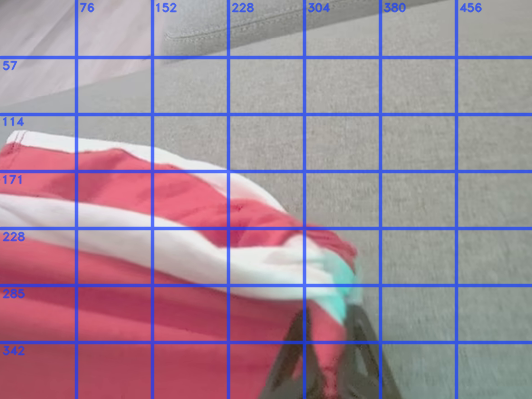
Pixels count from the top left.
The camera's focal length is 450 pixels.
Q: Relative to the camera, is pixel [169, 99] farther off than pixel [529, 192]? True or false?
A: true
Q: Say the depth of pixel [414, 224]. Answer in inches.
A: Somewhere near 7.4 inches.
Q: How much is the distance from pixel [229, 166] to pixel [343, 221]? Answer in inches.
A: Around 3.2 inches, point to point.
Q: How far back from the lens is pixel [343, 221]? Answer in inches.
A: 7.9 inches.
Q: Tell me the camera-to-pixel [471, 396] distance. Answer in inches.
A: 5.2 inches, roughly.
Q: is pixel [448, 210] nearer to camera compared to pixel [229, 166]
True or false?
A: true
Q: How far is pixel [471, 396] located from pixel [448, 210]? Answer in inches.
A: They're about 3.3 inches apart.
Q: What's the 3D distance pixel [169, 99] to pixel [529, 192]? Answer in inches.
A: My estimate is 9.8 inches.
